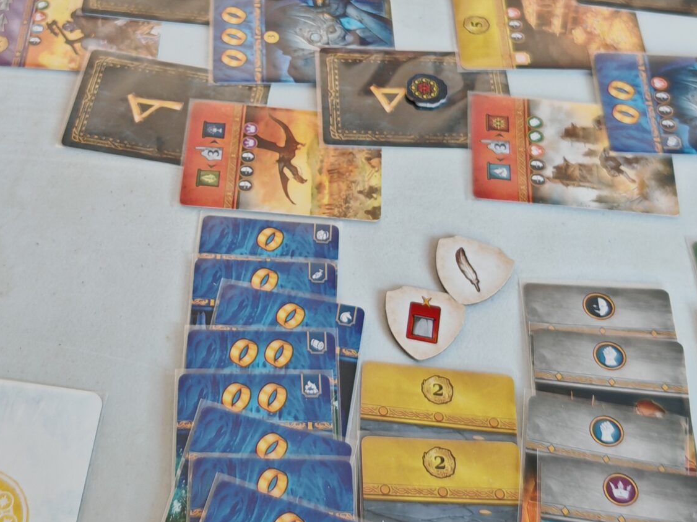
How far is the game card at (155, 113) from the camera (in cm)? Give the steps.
Endpoints: (81, 73), (265, 103)
Actual size ~ 7.9 cm
Size in pixels = sqrt((265 - 81)**2 + (103 - 73)**2) = 186 px
Focal length ~ 1230 px
Distance from the camera = focal length * actual size / size in pixels = 1230 * 7.9 / 186 = 52.2 cm
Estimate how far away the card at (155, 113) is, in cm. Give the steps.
Endpoints: (82, 71), (265, 102)
Actual size ~ 7.9 cm
Size in pixels = sqrt((265 - 82)**2 + (102 - 71)**2) = 186 px
Distance from the camera = focal length * actual size / size in pixels = 1230 * 7.9 / 186 = 52.2 cm
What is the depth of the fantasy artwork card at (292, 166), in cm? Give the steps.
Endpoints: (183, 152), (381, 169)
Actual size ~ 7.1 cm
Size in pixels = sqrt((381 - 183)**2 + (169 - 152)**2) = 199 px
Distance from the camera = focal length * actual size / size in pixels = 1230 * 7.1 / 199 = 43.9 cm
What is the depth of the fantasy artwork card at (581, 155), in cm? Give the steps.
Endpoints: (470, 144), (672, 163)
Actual size ~ 7.0 cm
Size in pixels = sqrt((672 - 470)**2 + (163 - 144)**2) = 203 px
Distance from the camera = focal length * actual size / size in pixels = 1230 * 7.0 / 203 = 42.4 cm
